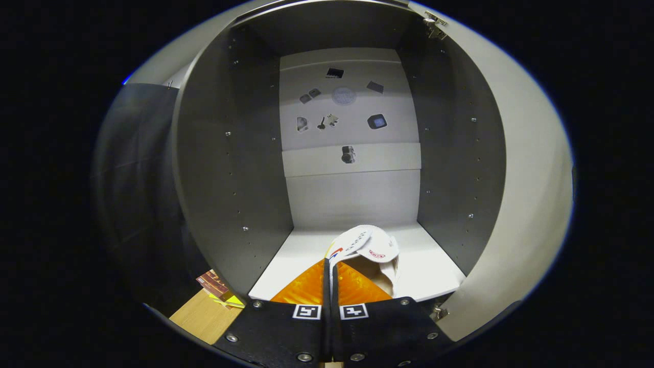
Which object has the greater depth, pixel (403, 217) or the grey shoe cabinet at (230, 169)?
pixel (403, 217)
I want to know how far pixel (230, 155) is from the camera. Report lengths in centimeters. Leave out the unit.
20.0
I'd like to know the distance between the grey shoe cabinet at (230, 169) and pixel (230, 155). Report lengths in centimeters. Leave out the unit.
2.3
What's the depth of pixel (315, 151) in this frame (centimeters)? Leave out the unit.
38.4
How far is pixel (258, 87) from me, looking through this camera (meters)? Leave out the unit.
0.251
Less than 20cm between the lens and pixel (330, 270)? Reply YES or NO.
YES
